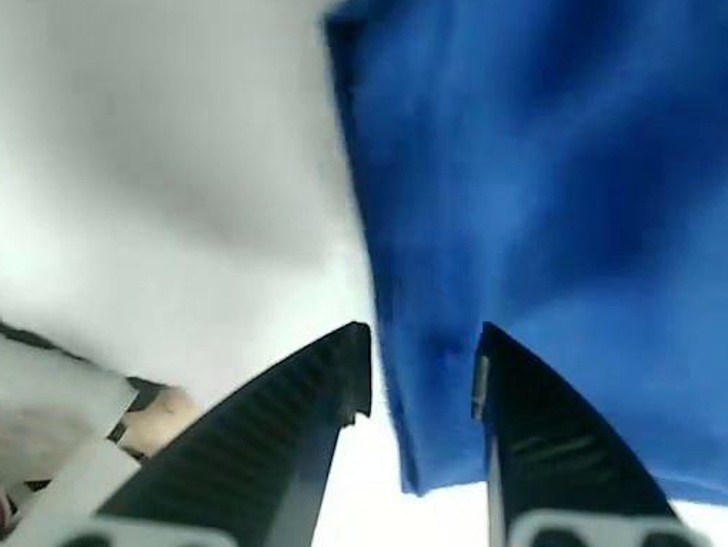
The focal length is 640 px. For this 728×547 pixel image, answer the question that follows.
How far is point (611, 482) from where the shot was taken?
86mm

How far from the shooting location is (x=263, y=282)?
0.463ft

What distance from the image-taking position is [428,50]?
4.13 inches

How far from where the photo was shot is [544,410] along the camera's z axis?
102mm

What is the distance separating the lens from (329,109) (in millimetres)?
116

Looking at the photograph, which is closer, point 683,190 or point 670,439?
point 683,190

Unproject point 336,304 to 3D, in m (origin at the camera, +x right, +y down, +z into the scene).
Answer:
(-0.006, 0.007, 0.140)

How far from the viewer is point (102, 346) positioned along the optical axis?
0.532 ft

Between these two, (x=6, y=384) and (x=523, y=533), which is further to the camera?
(x=6, y=384)

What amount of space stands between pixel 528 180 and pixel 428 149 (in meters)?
0.019

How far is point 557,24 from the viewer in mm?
99

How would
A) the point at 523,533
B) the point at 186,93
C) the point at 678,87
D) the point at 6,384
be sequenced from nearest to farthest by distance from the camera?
the point at 523,533
the point at 678,87
the point at 186,93
the point at 6,384

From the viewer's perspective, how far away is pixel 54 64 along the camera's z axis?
0.124m

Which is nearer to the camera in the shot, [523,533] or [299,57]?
[523,533]

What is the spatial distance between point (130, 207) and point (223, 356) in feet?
0.134

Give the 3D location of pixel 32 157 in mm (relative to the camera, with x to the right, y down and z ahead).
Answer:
(-68, -24, 137)

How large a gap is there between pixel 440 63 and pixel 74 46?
0.222 feet

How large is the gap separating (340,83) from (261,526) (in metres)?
0.072

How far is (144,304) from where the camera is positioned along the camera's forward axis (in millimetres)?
152

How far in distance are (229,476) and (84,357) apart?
0.297ft

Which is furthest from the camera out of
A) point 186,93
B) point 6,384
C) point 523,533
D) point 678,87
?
point 6,384

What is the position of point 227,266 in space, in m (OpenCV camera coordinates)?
(-0.029, -0.002, 0.141)

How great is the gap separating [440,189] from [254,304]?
5.2 centimetres
